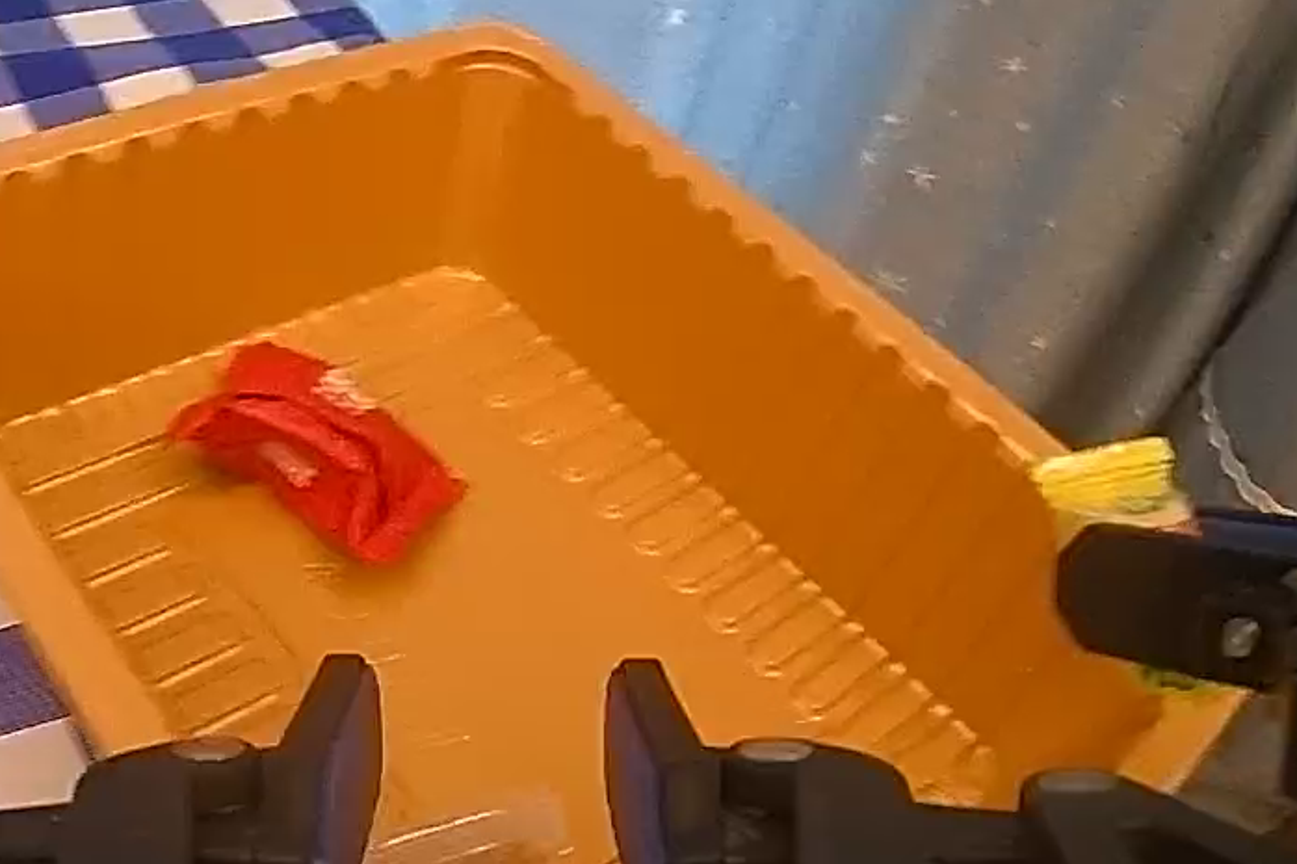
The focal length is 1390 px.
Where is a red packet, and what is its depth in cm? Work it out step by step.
Pixel: (283, 420)
Endpoints: (222, 379), (432, 520)
Apparent size = sqrt((432 - 222)^2 + (520 - 379)^2) = 253 px
Physical size: about 6.1 cm
Distance from the camera = focal length * physical size / apparent size = 1390 * 6.1 / 253 = 33.5 cm
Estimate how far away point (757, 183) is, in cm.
112.7
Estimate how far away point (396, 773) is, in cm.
28.3
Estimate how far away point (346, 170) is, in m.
0.372
